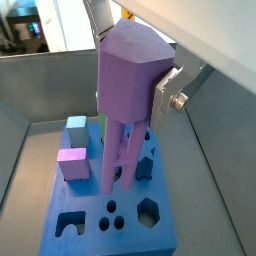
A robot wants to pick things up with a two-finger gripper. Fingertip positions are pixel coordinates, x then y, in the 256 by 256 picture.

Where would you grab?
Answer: [[55, 177], [96, 159]]

